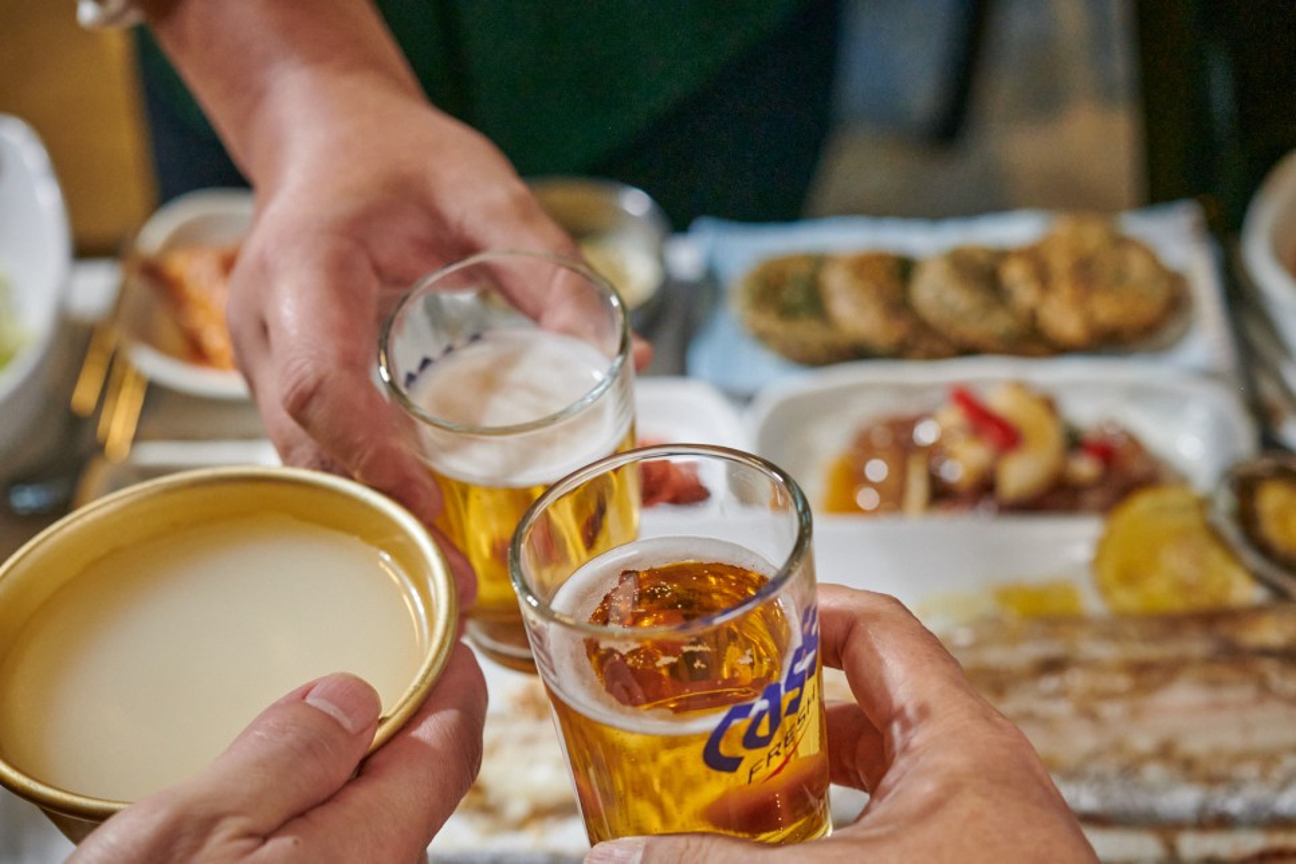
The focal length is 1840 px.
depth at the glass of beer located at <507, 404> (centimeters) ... 52
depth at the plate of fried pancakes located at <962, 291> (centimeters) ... 78
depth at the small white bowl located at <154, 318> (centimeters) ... 78
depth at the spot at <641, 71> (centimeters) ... 75
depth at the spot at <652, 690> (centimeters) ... 43
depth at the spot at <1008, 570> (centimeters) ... 68
